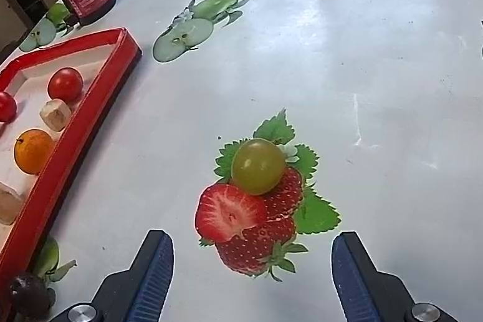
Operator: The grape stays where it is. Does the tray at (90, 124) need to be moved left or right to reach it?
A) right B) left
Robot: A
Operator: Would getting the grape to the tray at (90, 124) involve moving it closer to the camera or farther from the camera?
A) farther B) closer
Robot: A
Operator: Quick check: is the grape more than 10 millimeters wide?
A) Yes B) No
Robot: A
